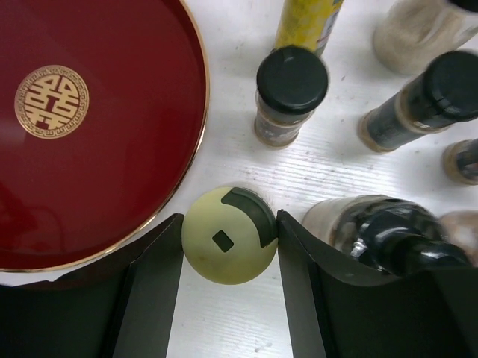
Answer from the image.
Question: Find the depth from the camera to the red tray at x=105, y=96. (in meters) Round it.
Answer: Depth: 0.27 meters.

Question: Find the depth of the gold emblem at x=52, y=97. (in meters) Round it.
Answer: Depth: 0.27 meters.

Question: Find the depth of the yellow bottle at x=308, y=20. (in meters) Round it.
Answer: Depth: 0.20 meters.

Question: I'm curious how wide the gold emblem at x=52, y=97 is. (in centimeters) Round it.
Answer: Best guess: 7 centimeters.

